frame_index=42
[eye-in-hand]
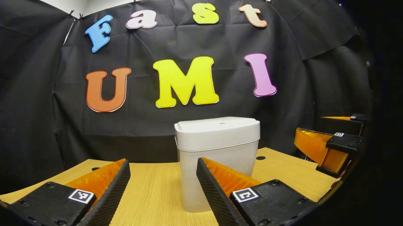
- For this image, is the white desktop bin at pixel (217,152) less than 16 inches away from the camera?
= Yes.
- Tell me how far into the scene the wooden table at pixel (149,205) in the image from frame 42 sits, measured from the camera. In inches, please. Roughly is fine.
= 13
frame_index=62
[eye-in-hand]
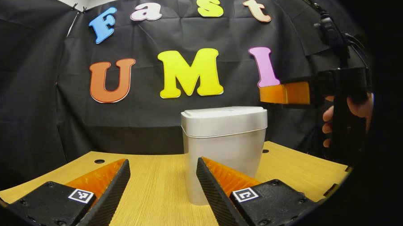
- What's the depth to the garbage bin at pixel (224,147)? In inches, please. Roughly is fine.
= 11
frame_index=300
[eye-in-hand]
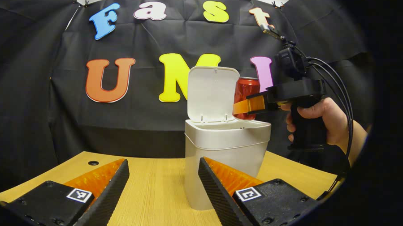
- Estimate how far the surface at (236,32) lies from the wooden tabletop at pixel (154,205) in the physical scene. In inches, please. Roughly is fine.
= 41
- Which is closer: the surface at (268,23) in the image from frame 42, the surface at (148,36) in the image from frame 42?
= surface at (148,36) in the image from frame 42
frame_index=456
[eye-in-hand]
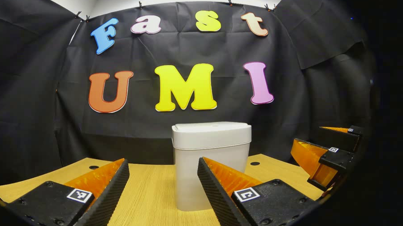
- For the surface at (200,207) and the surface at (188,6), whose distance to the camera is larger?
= surface at (188,6)
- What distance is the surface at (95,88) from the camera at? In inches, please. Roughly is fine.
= 26
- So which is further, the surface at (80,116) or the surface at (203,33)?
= surface at (203,33)
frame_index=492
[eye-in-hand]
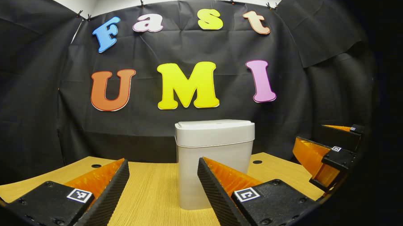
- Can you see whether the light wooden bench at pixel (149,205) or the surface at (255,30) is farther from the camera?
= surface at (255,30)
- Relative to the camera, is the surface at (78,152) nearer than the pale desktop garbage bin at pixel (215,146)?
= No.
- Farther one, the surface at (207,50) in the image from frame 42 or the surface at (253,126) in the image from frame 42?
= surface at (207,50) in the image from frame 42
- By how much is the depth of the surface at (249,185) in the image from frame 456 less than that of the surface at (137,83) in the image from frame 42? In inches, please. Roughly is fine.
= 22
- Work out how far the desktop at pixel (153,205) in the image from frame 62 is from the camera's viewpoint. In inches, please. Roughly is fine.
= 12
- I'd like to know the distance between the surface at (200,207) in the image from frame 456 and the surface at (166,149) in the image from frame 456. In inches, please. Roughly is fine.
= 18
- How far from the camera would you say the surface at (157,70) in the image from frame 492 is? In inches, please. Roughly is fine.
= 29
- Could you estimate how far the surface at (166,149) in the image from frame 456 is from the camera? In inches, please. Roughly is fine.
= 28
